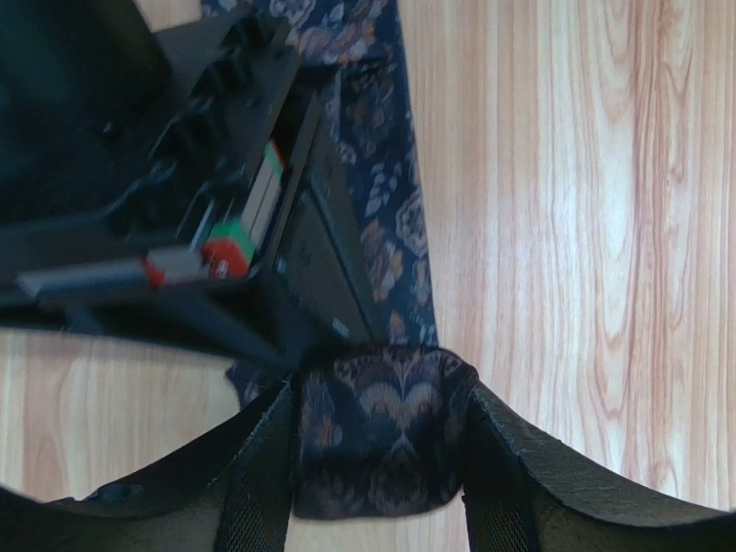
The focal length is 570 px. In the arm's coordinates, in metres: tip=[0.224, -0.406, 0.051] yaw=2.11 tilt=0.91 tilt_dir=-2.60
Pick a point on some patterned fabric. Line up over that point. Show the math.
Patterned fabric: at (384, 400)
Going straight down, the gripper lands at: (379, 389)
Error right in the image ≈ 0.001 m
Error up in the image ≈ 0.000 m
Image right, in the arm's axes = (cos(yaw), sin(yaw)) = (cos(2.11), sin(2.11)) = (-0.513, 0.858)
Image up, in the arm's axes = (-sin(yaw), cos(yaw)) = (-0.858, -0.513)
Move = error right × image right + error up × image up = 0.001 × (-0.513, 0.858) + 0.000 × (-0.858, -0.513) = (-0.001, 0.001) m
Goal = tip + move = (0.224, -0.406) + (-0.001, 0.001) = (0.223, -0.405) m
Distance to move = √((-0.001)² + 0.001²) = 0.001 m
Lined up to begin with (within 0.02 m)? 0.001 < 0.02, so yes
